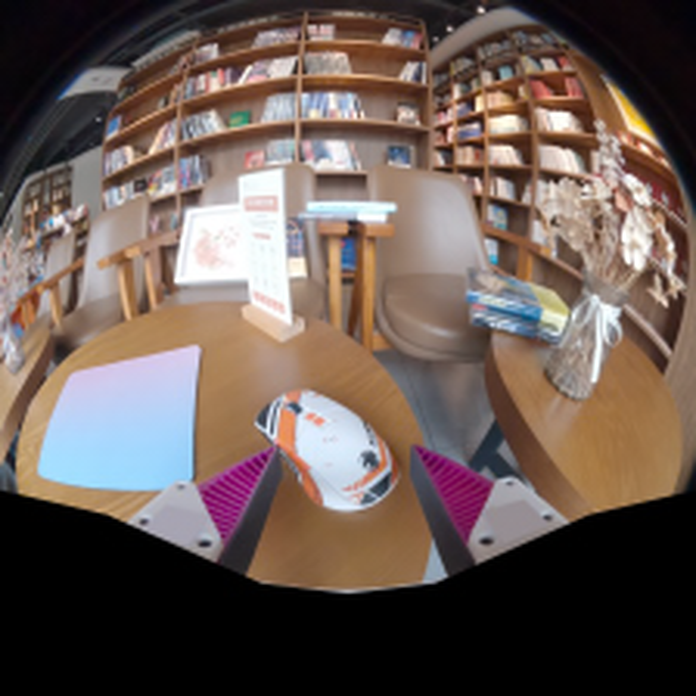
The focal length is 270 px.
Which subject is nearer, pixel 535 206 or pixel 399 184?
pixel 399 184

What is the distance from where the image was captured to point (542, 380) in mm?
284

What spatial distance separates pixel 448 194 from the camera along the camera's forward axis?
0.859 metres

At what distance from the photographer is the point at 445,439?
0.898 m

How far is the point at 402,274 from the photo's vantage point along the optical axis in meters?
0.875

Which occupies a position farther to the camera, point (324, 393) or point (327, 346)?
point (327, 346)

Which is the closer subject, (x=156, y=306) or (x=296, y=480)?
(x=296, y=480)

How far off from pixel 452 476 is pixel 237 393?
0.223m

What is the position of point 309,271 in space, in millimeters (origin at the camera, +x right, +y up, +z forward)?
(-123, 235, 826)

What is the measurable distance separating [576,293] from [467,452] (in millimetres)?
1605

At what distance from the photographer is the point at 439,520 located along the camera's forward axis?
90mm

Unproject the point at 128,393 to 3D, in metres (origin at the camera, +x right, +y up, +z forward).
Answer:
(-0.261, -0.055, 0.239)

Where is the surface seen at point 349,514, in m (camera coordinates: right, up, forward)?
(0.001, -0.117, 0.165)

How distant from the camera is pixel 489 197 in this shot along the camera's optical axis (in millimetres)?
2095

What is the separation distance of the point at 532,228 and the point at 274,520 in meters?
2.347

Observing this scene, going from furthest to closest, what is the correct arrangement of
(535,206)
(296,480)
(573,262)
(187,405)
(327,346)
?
(535,206) > (573,262) > (327,346) > (187,405) > (296,480)

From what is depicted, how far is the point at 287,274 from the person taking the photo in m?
0.308

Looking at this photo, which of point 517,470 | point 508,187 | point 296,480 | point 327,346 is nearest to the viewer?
point 296,480

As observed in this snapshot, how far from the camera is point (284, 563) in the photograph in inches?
5.08

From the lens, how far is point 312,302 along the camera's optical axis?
67.6 cm

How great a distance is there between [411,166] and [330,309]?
158.8cm

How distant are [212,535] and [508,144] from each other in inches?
118.84

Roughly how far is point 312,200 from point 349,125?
1.089m
